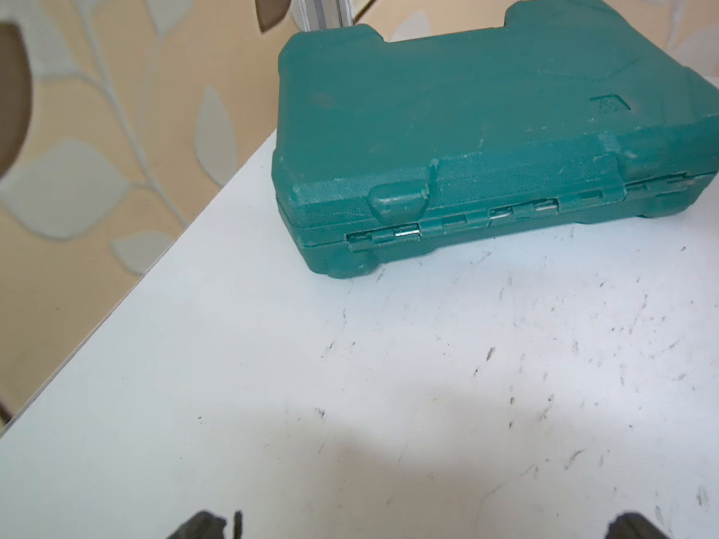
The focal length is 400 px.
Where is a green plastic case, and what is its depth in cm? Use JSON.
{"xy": [498, 131], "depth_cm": 20.1}
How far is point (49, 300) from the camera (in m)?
0.23
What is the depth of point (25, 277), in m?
0.21
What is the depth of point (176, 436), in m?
0.17
